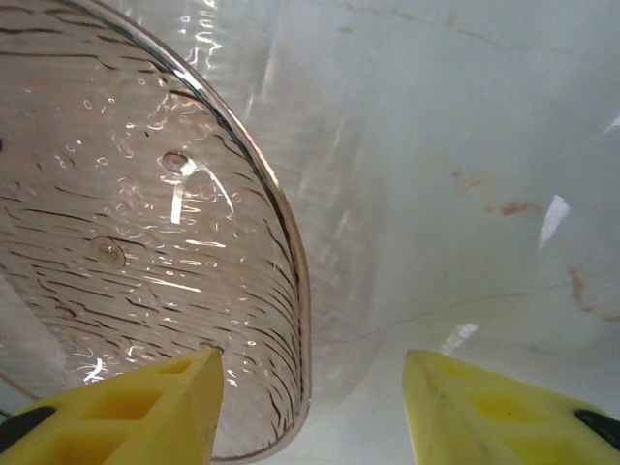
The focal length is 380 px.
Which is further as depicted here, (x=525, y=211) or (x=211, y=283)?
(x=211, y=283)

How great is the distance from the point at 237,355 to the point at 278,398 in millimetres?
23

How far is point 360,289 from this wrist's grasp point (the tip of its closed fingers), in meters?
0.023

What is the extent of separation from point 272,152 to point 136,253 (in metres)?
0.060

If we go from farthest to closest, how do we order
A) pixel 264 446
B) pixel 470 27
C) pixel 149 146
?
pixel 264 446
pixel 149 146
pixel 470 27

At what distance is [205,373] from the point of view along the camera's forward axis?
82 millimetres

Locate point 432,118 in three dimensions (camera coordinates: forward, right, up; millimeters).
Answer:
(71, 23, 21)

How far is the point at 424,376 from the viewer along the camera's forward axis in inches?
3.07

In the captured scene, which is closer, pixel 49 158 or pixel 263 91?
pixel 263 91

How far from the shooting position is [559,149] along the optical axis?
2.63 inches

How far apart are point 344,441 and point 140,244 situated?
95 mm

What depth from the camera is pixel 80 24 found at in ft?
0.255

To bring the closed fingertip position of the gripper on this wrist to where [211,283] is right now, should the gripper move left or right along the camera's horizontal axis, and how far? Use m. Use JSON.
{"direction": "left", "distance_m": 0.030}

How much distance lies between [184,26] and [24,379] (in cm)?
19.0

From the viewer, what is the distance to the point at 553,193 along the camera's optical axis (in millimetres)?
71

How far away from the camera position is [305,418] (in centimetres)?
13.2

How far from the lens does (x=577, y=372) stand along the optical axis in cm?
8.8

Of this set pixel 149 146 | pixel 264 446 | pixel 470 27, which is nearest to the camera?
pixel 470 27

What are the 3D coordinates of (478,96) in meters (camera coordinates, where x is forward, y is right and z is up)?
(0.066, 0.030, 0.024)

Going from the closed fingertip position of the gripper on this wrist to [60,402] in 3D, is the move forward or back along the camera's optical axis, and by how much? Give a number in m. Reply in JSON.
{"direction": "back", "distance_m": 0.028}

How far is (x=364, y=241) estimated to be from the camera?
88 mm

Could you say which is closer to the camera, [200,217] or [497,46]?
[497,46]

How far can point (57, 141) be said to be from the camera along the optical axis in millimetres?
97

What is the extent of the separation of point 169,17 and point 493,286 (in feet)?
0.291

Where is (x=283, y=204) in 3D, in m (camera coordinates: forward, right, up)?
(0.090, -0.006, 0.007)

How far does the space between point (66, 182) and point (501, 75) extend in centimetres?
10.8

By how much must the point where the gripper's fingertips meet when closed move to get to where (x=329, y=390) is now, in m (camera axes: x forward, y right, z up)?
(0.026, 0.006, -0.017)
